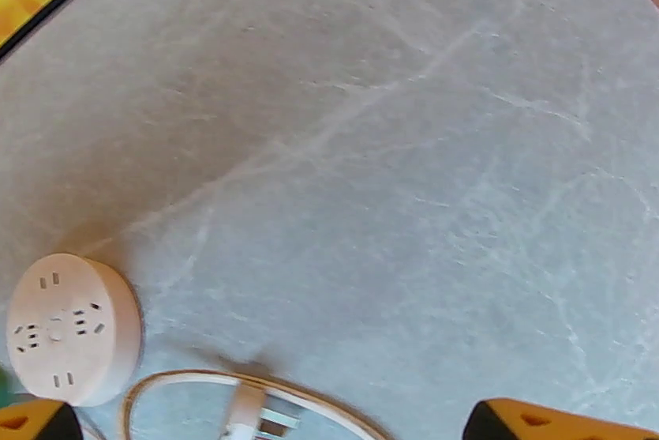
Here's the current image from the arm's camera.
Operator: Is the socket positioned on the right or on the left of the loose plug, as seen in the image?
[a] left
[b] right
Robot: a
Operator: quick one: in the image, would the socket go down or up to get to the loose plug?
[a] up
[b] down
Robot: b
